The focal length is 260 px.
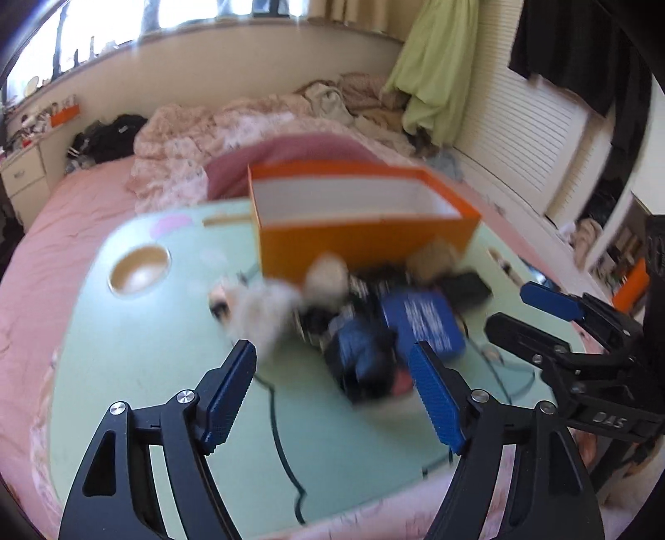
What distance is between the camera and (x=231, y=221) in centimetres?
28.8

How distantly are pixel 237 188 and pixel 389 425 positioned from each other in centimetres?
34.6

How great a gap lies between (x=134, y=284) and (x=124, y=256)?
53 mm

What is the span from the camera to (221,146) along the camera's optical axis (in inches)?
23.85

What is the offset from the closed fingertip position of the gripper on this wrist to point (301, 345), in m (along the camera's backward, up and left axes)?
(-0.055, -0.014, 0.021)

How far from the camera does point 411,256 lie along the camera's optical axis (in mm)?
238

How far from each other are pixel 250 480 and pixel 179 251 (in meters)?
0.23

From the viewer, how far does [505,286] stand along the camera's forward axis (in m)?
0.27

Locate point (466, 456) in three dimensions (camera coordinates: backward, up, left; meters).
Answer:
(-0.048, -0.046, -0.035)

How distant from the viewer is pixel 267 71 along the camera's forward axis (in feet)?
2.96

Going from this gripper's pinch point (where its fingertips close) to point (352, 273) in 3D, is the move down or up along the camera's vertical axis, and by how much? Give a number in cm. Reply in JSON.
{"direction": "up", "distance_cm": 4.0}

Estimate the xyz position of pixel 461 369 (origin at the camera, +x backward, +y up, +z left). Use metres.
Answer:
(-0.182, -0.074, -0.108)

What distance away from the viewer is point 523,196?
2.229 feet

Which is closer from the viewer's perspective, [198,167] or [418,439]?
[418,439]

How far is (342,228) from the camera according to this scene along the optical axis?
0.625 ft

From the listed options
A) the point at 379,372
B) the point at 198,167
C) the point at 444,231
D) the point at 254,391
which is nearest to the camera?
the point at 379,372

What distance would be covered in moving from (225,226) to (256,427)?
0.734ft

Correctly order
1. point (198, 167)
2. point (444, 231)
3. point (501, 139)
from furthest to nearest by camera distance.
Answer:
1. point (501, 139)
2. point (198, 167)
3. point (444, 231)

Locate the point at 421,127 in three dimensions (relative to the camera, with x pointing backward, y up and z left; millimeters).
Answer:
(-916, 658, -396)

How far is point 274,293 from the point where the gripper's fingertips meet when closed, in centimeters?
6.1

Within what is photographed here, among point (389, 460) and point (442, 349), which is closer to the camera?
point (389, 460)

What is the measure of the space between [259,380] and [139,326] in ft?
0.39

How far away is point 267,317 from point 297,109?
3.631ft

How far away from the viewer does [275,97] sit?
92.2cm

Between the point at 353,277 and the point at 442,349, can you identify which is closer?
the point at 442,349

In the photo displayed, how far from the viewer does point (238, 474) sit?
0.371 ft

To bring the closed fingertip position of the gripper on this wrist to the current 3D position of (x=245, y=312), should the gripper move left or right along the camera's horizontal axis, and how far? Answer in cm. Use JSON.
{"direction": "left", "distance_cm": 5.7}
